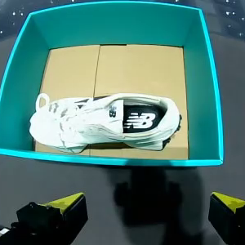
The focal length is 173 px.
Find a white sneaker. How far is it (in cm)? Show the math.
Pixel: (104, 121)
Edge pixels: (105, 97), (106, 143)
Size in the image = √((106 − 105)² + (143 − 97)²) = 46 px
Real size ≈ 7.3 cm
Depth = focal length × real size / size in the image = 173 × 7.3 / 46 = 27.5 cm
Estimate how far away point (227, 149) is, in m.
0.382
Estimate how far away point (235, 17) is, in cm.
46.6
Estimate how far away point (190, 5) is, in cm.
45.1
